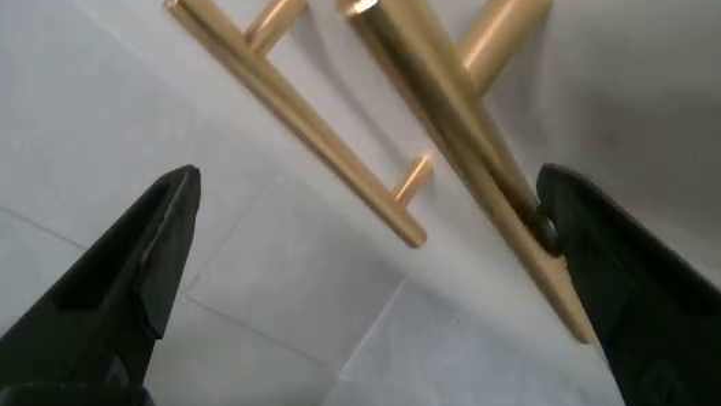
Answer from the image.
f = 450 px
1. So how far away from us is pixel [151, 172] in this picture? I need it in millimeters.
495 mm
2. distance pixel [151, 172] and pixel [51, 52]
I need it in millimeters.
153 mm
3. What's the depth to pixel [200, 384]? I need it in millimeters.
664 mm
4. Between pixel [285, 349] and pixel [51, 52], which is nearer the lens?
Pixel [51, 52]
5. is pixel [193, 144] more distant from the lens than pixel [346, 360]
Answer yes or no.
No
6. depth of pixel [118, 74]
I need it in millimeters.
435 mm
